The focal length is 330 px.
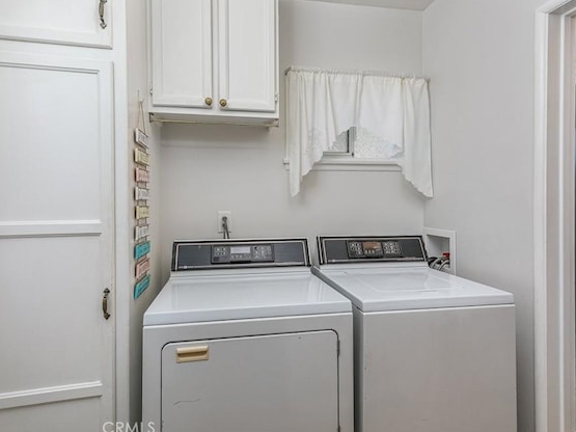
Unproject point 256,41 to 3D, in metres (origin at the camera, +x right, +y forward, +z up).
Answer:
(-0.16, 1.69, 0.91)

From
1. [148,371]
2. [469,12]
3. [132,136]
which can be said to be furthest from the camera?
[469,12]

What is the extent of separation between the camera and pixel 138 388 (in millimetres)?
1386

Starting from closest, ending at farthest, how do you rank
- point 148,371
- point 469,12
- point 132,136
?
point 148,371, point 132,136, point 469,12

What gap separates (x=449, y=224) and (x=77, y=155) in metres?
1.96

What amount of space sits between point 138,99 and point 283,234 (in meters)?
1.11

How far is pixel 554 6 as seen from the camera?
1342 mm

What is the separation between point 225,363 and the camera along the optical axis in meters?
1.15

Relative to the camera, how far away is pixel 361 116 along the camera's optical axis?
2.10 meters

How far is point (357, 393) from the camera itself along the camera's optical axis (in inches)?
49.5

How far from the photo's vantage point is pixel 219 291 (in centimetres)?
145

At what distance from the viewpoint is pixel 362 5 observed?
217cm

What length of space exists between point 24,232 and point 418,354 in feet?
4.94

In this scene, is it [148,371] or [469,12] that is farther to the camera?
[469,12]

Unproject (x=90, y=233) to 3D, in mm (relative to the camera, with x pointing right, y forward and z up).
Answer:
(-735, 1204, -64)

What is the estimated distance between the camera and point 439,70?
2076 mm

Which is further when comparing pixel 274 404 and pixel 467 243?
pixel 467 243

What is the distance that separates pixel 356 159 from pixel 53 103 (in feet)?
5.38

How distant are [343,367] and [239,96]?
135 cm

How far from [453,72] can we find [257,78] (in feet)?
3.82

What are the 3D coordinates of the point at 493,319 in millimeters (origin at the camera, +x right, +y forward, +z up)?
(807, 1306, -406)

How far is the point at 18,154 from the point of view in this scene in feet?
3.74

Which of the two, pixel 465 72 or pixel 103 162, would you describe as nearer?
pixel 103 162
